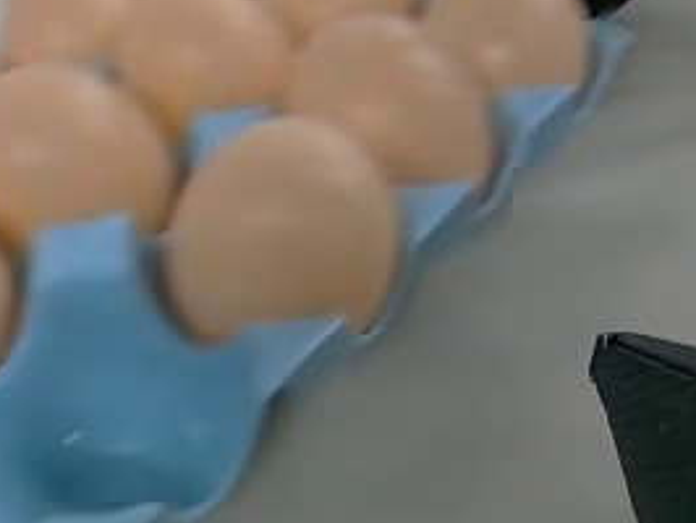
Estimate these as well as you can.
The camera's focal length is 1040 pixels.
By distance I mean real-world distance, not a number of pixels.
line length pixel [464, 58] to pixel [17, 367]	13.6 cm
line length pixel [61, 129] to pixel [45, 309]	4.0 cm
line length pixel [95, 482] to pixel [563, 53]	15.0 cm
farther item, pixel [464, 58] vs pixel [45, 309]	pixel [464, 58]
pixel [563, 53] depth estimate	25.6 cm
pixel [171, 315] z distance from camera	19.6 cm
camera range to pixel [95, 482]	18.3 cm
